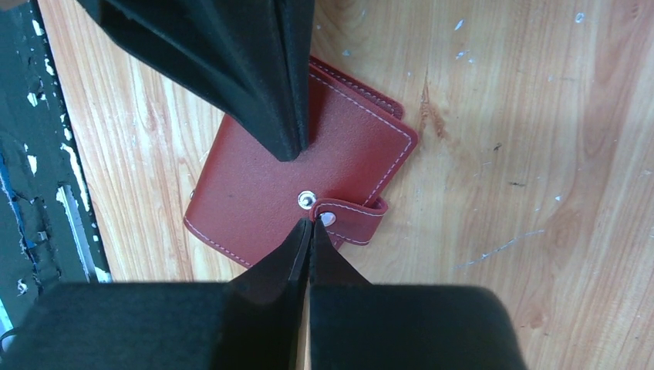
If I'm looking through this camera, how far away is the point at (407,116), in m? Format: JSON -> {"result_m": 0.144}
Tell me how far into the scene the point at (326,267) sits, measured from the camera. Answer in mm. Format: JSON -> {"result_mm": 89}
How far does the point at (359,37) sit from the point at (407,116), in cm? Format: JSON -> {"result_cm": 3.9}
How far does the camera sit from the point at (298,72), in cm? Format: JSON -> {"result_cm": 10.5}
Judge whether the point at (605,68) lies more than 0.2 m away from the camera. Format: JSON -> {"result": false}
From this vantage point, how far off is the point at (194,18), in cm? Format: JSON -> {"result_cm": 9.5}
